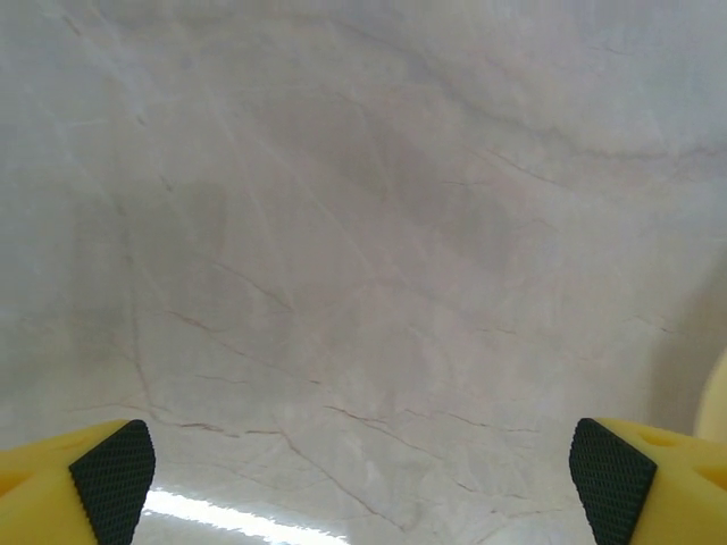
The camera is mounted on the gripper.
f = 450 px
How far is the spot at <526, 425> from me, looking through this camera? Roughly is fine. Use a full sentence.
The spot at <526, 425> lies at roughly 0.17 m from the camera.

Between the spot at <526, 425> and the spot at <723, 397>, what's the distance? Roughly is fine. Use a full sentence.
From the spot at <526, 425> to the spot at <723, 397> it is 0.09 m.

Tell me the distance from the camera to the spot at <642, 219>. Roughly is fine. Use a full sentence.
In camera coordinates, the spot at <642, 219> has a depth of 0.18 m.

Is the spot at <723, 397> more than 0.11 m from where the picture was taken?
yes

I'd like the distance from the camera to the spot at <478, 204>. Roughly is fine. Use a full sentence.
The camera sees the spot at <478, 204> at a depth of 0.15 m.

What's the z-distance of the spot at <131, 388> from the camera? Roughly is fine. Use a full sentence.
From the lens, the spot at <131, 388> is about 0.11 m away.

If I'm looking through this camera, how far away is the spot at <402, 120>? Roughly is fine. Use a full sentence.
The spot at <402, 120> is at a depth of 0.13 m.

